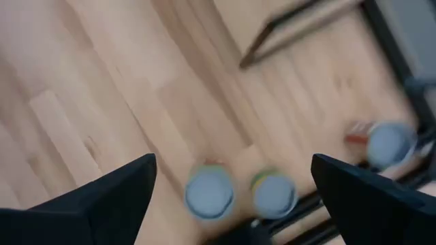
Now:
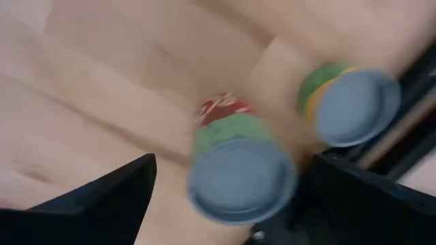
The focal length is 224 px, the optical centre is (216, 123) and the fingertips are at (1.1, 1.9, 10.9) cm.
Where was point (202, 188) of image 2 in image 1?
[190, 194]
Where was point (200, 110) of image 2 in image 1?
[202, 160]
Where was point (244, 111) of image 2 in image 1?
[223, 166]
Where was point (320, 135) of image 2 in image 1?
[256, 203]
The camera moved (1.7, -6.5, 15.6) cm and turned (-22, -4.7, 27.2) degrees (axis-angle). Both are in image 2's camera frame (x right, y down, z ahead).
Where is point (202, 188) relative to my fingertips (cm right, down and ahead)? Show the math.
Match in image 1: (190, 194)
Lens distortion: small
Without the rotation = (190, 194) rotated by (22, 4.7, -27.2) degrees = (223, 108)
Shift in y = 108 - 188 = -80 px
Pixels from centre = 108 - 123 = -15 px
Depth = (focal length * move down - pixels from centre * move ahead) / shift = (224 * (-6.5) - (-15) * 15.6) / (-80) = (-1456 - (-234)) / (-80) = -1222 / (-80) = 15.3 cm
Right of the camera = (x - centre x) * depth / focal length = (202 - 216) * 15.3 / 224 = -1.0 cm
Down from the camera = (y - centre y) * depth / focal length = (188 - 123) * 15.3 / 224 = 4.4 cm
From the fingertips = (right, down, depth) - fingertips = (-1.0, 4.4, 15.3) - (1.1, 1.9, 10.9) = (-2.1, 2.5, 4.4) cm
Between the fingers? no
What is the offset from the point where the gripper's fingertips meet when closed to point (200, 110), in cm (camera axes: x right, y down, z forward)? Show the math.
Match in image 1: (202, 160)
Lens distortion: small
Without the rotation = (202, 160) rotated by (22, 4.7, -27.2) degrees = (218, 74)
Shift in y = 74 - 110 = -36 px
Pixels from centre = 74 - 123 = -49 px
Depth = (focal length * move down - pixels from centre * move ahead) / shift = (224 * (-6.5) - (-49) * 15.6) / (-36) = (-1456 - (-764.4)) / (-36) = -691.6 / (-36) = 19.2 cm
Right of the camera = (x - centre x) * depth / focal length = (200 - 216) * 19.2 / 224 = -1.4 cm
Down from the camera = (y - centre y) * depth / focal length = (110 - 123) * 19.2 / 224 = -1.1 cm
From the fingertips = (right, down, depth) - fingertips = (-1.4, -1.1, 19.2) - (1.1, 1.9, 10.9) = (-2.5, -3.0, 8.3) cm
Between the fingers? no
